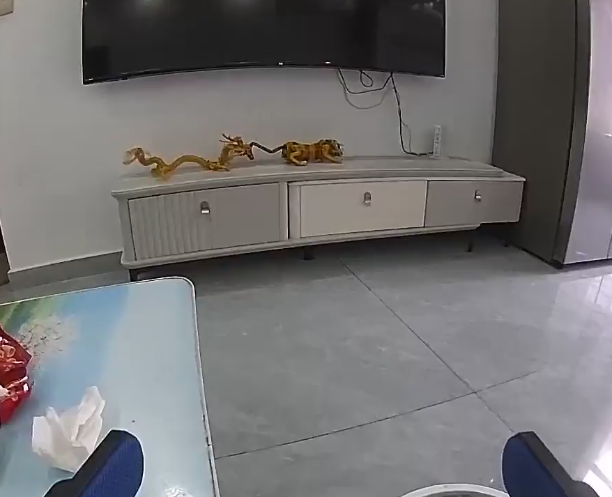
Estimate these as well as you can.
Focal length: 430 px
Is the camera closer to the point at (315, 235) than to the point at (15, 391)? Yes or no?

No.

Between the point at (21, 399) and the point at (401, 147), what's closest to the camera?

The point at (21, 399).

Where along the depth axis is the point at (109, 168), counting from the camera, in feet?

5.3 feet.

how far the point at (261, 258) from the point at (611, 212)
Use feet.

5.6 feet.

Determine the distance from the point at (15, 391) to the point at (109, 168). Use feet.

4.9 feet.

